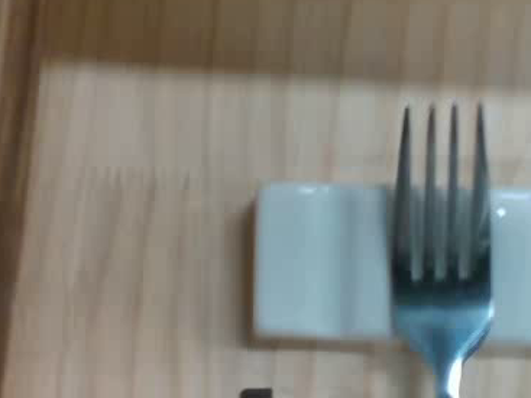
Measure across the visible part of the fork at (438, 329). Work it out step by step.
True size ≈ 2.5 cm
Edge pixels: (397, 331), (488, 328)
Size in pixels = √((488 − 397)² + (331 − 328)²) = 91 px
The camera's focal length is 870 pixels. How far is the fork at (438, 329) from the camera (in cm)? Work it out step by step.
Distance = focal length × true size / size in pixels = 870 × 2.5 / 91 = 23.9 cm
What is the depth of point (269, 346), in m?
0.266
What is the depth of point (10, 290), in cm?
17.6
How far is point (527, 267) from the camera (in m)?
0.244
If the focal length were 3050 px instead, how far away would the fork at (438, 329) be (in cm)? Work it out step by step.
Distance = focal length × true size / size in pixels = 3050 × 2.5 / 91 = 83.8 cm
